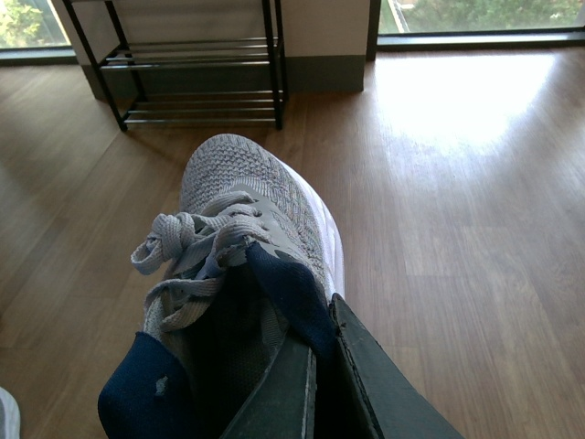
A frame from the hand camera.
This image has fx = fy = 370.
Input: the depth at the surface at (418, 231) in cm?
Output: 77.3
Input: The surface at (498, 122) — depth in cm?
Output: 108.4
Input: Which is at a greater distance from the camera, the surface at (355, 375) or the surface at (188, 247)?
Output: surface at (188, 247)
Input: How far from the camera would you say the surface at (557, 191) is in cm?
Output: 84.5
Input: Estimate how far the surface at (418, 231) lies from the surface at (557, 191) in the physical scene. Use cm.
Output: 37.2
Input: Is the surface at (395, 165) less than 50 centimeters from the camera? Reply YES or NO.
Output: NO
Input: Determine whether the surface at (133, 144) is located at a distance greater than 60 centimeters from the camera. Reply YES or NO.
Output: YES
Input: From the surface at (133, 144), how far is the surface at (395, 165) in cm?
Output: 78.1
